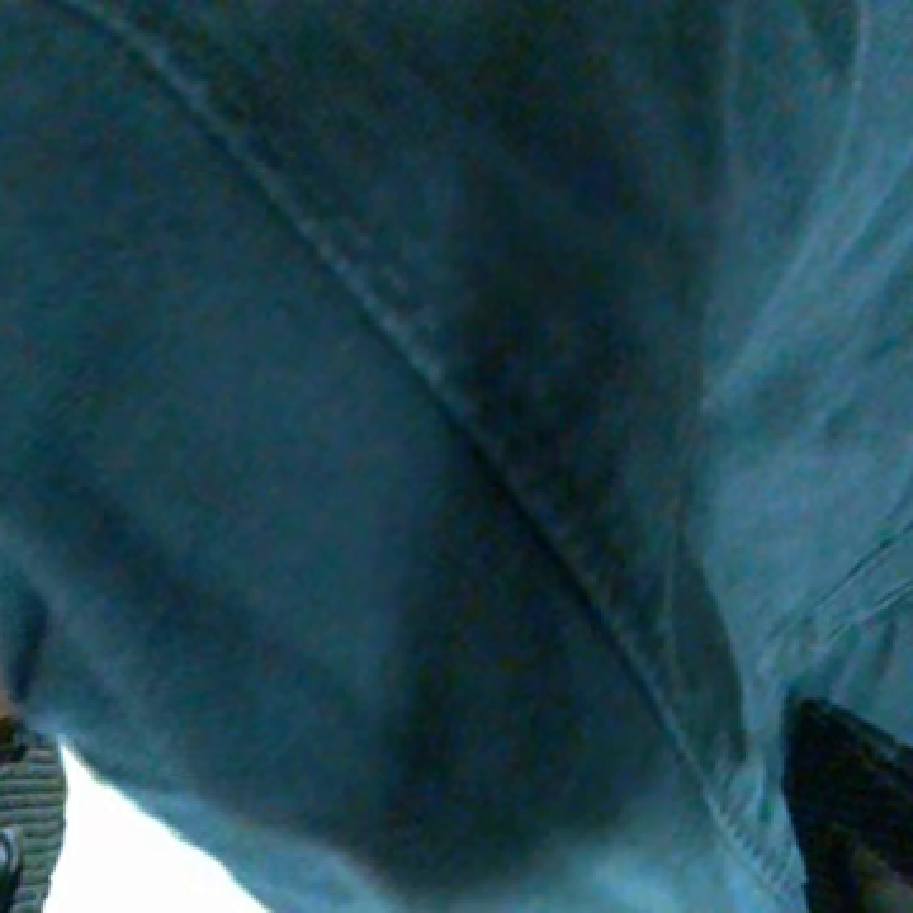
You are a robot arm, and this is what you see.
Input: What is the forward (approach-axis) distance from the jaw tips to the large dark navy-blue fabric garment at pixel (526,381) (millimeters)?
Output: 33 millimeters
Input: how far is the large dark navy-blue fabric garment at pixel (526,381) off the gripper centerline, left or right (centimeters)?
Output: Right by 1.4 centimeters
